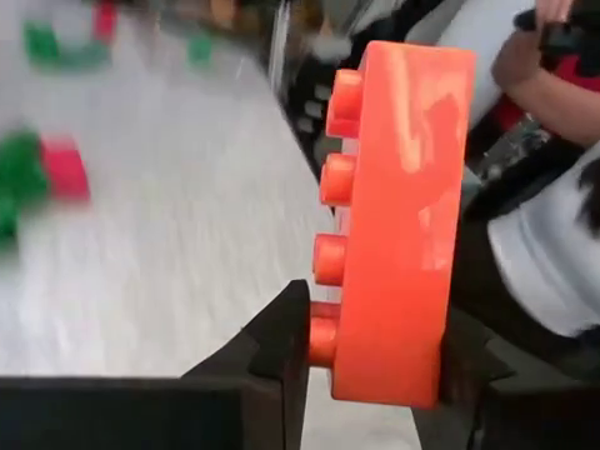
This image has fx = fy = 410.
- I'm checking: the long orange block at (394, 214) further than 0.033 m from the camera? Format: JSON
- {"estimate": true}
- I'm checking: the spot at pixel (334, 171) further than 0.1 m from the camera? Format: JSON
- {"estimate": false}
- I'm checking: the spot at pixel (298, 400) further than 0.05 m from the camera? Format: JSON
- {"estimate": true}
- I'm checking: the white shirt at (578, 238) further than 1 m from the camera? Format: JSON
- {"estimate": false}
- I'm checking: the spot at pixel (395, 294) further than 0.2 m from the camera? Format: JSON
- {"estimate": false}
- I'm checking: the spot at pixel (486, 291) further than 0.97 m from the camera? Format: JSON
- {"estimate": false}
